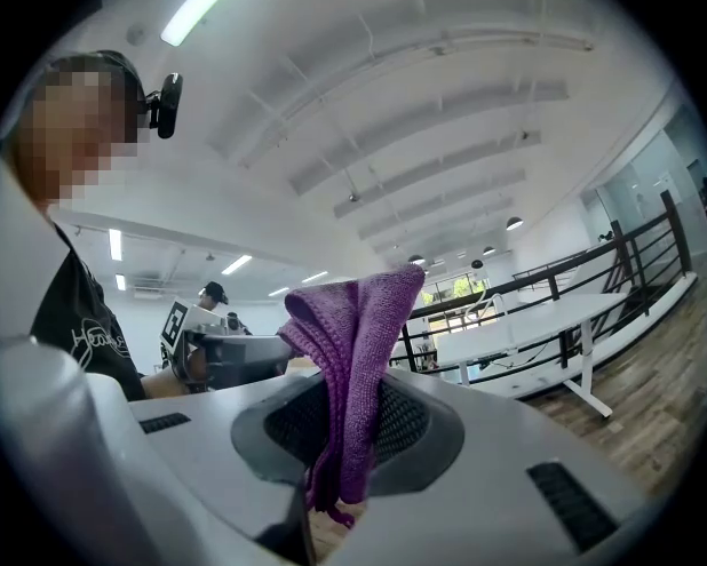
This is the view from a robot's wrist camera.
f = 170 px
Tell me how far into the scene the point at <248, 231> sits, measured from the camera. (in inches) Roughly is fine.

roughly 86in

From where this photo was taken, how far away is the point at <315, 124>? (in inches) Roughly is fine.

roughly 78in

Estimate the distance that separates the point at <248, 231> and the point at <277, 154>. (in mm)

roughly 1375mm

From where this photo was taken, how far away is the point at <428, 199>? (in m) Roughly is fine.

roughly 4.86m

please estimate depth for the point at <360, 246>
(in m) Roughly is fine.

roughly 6.03m

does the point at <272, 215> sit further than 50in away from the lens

yes

